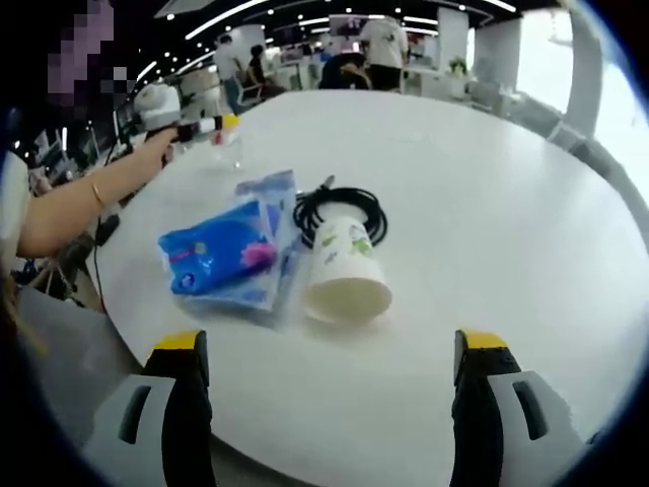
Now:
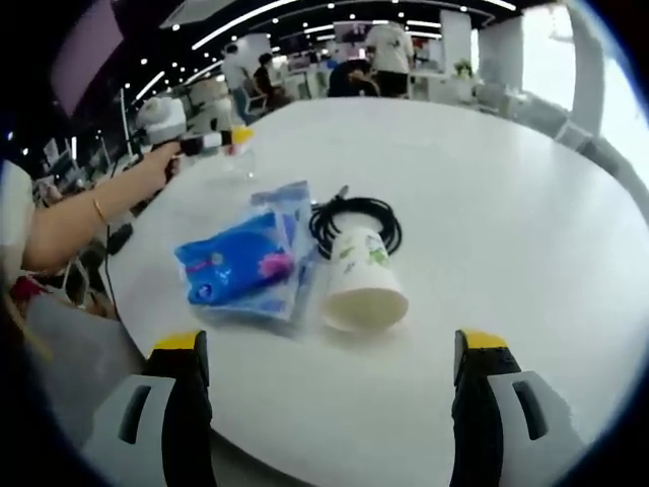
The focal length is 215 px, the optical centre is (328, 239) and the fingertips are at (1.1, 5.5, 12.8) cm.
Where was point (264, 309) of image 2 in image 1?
[246, 300]
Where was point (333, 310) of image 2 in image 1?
[314, 301]
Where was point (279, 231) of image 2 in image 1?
[262, 220]
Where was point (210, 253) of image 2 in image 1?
[193, 242]
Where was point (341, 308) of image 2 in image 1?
[322, 299]
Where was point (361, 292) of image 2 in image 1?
[343, 282]
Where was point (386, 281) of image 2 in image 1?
[369, 271]
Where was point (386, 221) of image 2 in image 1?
[372, 212]
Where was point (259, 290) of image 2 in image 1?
[241, 280]
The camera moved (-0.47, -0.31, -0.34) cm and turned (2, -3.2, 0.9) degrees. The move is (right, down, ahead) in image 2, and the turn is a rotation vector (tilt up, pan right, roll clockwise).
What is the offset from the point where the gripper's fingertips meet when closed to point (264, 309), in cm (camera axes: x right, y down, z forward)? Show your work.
Match in image 1: (246, 300)
Lens distortion: small
Without the rotation = (246, 300) rotated by (-2, 3.2, -0.9) degrees = (260, 308)
Shift in x = 260 - 264 = -4 px, too small to triangulate
Estimated depth: about 19.1 cm
Right of the camera: about -6.2 cm
Down from the camera: about 6.7 cm
Offset = (right, down, depth) - fingertips = (-6.2, 6.7, 19.1) - (1.1, 5.5, 12.8) = (-7.3, 1.2, 6.3) cm
Would the fingertips close on that exact spot? no
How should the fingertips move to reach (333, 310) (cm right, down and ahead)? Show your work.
Match in image 1: (314, 301)
Lens distortion: small
Without the rotation = (314, 301) rotated by (-2, 3.2, -0.9) degrees = (327, 309)
Shift in x = 327 - 333 = -6 px, too small to triangulate
Estimated depth: about 16.0 cm
Right of the camera: about 0.3 cm
Down from the camera: about 5.5 cm
Offset = (right, down, depth) - fingertips = (0.3, 5.5, 16.0) - (1.1, 5.5, 12.8) = (-0.8, 0.0, 3.2) cm
Would the fingertips close on that exact spot? no
